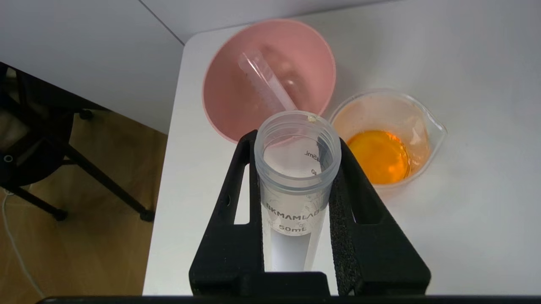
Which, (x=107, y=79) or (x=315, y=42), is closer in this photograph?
(x=315, y=42)

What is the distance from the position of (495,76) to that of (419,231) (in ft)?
0.611

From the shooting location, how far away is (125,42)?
0.464m

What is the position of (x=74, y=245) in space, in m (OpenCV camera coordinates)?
(-1.036, 0.515, 1.447)

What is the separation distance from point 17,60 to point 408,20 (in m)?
0.698

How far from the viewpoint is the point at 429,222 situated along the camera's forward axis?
278 mm

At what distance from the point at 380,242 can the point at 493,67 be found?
33.0 centimetres

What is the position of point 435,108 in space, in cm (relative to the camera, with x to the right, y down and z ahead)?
(18.7, -4.6, 30.3)

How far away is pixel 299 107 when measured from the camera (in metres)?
0.345

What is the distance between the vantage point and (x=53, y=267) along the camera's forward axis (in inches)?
57.36

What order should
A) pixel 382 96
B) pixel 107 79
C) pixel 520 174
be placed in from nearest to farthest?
pixel 382 96, pixel 520 174, pixel 107 79

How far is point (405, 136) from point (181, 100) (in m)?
0.321

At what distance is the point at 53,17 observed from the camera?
409mm

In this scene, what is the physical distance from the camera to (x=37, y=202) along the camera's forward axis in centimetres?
141.0

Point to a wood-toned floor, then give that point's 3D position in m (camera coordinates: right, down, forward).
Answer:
[84,236], at (-0.977, 0.461, 1.442)

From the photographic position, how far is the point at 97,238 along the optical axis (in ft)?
4.613

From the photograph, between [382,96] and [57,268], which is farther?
[57,268]

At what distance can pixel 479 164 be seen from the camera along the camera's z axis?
27.7 centimetres
